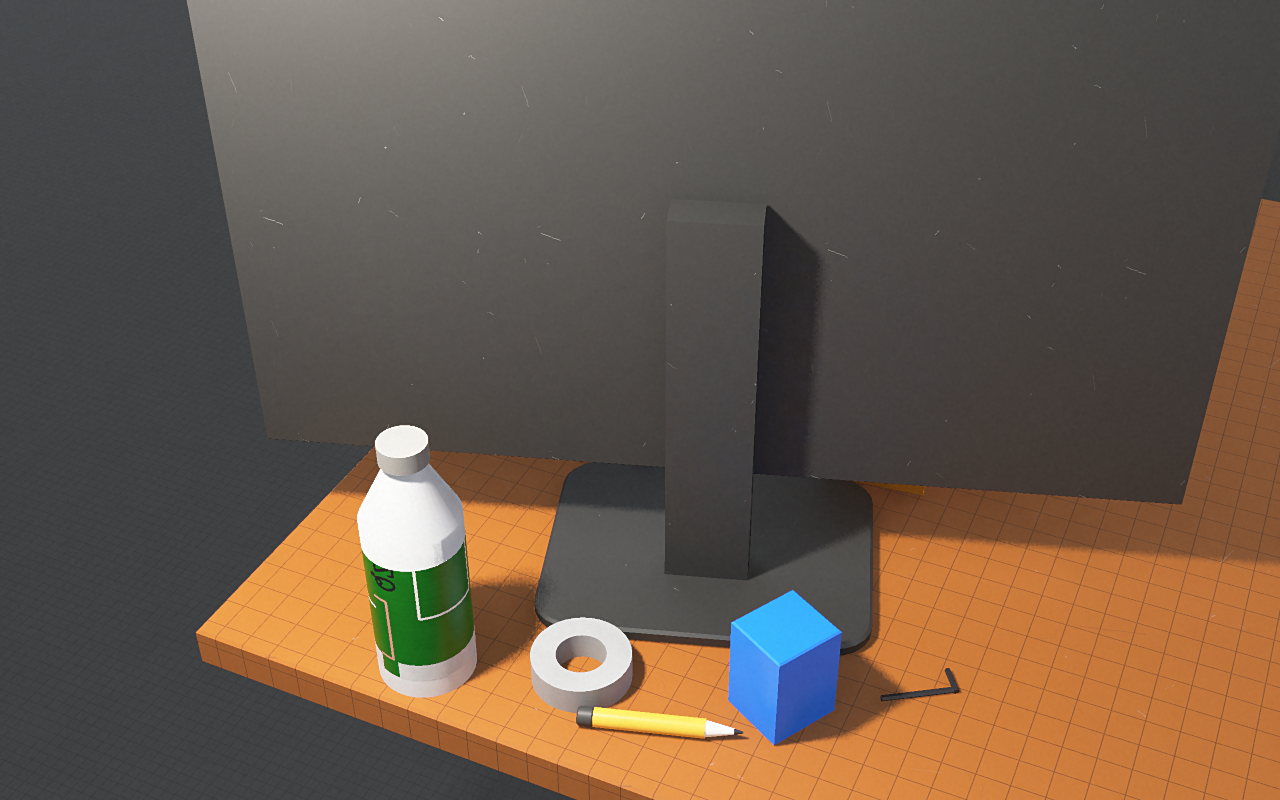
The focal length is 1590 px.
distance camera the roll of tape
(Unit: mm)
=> 1002
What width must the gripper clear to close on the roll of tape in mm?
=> 62
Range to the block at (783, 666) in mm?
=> 910
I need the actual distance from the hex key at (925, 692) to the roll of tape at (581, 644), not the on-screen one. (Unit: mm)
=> 216
